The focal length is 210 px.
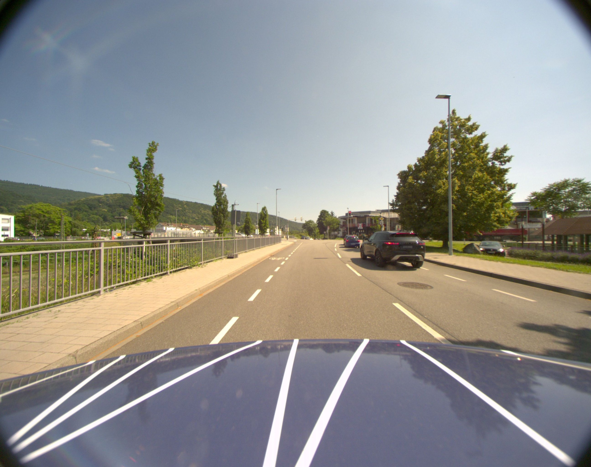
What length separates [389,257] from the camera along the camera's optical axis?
27.9 ft

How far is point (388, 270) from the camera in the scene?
880 cm

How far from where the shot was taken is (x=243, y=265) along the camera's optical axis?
1058cm

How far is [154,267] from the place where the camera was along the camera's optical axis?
23.4 ft

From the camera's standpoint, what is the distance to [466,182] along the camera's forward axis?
16951 mm

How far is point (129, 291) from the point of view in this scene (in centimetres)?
587

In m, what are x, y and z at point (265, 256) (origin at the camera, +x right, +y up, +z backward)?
(-2.23, -1.50, -14.92)

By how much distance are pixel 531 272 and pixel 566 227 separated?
1617 centimetres

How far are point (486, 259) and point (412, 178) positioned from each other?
28.6ft

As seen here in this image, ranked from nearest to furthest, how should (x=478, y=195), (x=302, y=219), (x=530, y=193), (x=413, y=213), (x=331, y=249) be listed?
(x=478, y=195)
(x=413, y=213)
(x=331, y=249)
(x=530, y=193)
(x=302, y=219)

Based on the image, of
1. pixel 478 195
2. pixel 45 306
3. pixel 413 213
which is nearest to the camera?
pixel 45 306

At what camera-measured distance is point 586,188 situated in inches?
1045

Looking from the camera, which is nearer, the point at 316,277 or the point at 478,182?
the point at 316,277

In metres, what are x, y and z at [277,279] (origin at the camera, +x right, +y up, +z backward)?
(-0.73, -1.64, -7.87)

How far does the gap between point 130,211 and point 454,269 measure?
13.8 m

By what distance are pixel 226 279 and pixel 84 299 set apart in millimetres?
3675

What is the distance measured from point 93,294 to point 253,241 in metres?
14.1

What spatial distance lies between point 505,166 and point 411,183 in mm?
7111

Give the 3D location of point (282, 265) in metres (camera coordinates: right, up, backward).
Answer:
(-0.79, -1.60, -11.39)

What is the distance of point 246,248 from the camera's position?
674 inches

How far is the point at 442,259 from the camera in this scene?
12522 millimetres

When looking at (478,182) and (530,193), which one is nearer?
(478,182)
